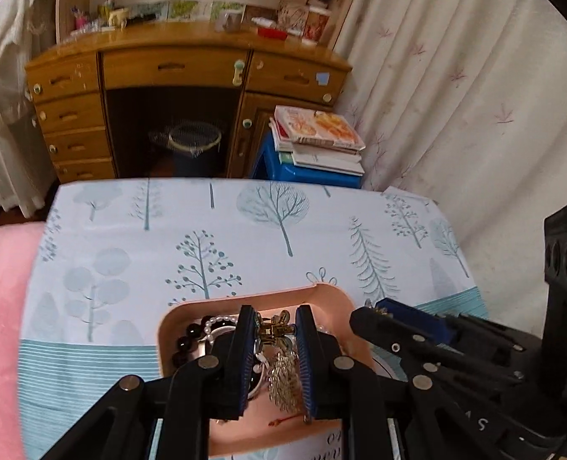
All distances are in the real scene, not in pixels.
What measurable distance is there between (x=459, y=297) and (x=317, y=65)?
791mm

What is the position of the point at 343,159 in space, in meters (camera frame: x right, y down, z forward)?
(0.180, -0.213, 0.746)

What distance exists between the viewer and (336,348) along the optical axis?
88 mm

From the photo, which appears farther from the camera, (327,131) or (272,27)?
(272,27)

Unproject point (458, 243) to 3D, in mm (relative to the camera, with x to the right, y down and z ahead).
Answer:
(367, 21, 450)

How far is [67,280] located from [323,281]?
295 mm

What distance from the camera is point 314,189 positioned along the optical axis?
0.38 metres

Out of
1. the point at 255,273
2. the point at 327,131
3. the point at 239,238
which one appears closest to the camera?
the point at 255,273

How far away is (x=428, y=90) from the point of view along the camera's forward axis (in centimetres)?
51.2

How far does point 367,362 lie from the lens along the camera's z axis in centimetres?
20.3

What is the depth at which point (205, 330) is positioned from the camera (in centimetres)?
20.3

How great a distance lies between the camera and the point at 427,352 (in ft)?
0.32

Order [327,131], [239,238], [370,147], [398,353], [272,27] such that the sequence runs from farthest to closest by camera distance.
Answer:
[272,27], [370,147], [327,131], [239,238], [398,353]

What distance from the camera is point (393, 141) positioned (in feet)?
2.20

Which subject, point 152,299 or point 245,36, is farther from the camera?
point 245,36

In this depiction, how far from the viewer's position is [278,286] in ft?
0.90

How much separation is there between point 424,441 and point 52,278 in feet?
1.09

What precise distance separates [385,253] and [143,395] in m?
0.34

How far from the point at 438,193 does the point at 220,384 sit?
0.60m

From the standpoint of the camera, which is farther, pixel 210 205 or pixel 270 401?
pixel 210 205

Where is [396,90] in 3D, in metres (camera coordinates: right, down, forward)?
(0.347, -0.429, 0.650)

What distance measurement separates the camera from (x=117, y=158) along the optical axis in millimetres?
898

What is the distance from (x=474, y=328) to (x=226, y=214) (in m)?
0.28
